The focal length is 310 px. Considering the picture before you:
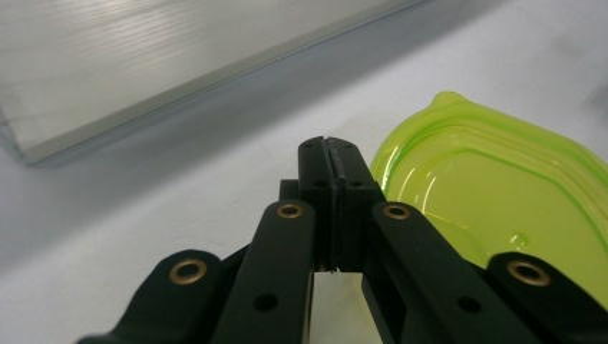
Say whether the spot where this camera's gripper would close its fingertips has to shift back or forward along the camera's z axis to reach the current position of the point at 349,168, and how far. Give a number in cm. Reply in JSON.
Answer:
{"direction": "back", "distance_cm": 1.8}

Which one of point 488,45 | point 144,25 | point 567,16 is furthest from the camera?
point 567,16

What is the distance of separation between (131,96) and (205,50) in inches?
2.02

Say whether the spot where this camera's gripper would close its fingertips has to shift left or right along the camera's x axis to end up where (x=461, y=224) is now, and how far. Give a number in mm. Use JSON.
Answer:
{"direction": "right", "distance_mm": 75}

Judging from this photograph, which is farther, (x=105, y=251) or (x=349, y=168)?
(x=105, y=251)

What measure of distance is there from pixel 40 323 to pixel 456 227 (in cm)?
18.9

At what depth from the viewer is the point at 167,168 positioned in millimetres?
155

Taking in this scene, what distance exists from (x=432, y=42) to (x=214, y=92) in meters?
0.177

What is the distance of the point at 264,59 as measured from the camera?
19.3 cm

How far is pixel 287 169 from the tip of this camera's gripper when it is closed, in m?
0.058

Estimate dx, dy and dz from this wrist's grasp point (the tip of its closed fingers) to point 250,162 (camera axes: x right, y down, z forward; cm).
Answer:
(-3.8, -1.1, 5.2)

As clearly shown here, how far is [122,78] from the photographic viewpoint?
0.533 feet

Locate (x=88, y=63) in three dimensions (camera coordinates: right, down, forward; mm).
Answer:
(-114, -57, 164)

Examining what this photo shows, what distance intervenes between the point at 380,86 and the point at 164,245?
164 millimetres

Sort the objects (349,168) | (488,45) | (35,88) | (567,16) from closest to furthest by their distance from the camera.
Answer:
(349,168)
(35,88)
(488,45)
(567,16)

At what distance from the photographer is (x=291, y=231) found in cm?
7.0

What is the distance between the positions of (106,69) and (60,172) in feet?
0.193

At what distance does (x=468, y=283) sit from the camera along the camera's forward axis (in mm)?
55

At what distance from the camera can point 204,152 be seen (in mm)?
164

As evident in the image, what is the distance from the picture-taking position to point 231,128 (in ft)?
0.572

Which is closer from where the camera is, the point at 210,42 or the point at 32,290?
the point at 32,290

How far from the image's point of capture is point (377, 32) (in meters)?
0.241

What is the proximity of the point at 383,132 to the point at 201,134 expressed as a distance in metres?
0.107

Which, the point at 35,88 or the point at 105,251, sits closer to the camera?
the point at 105,251

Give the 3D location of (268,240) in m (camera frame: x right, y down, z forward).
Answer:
(-0.007, 0.015, 0.067)

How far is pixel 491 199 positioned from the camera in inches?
6.84

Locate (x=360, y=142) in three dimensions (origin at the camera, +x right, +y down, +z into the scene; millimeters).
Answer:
(34, -17, 184)
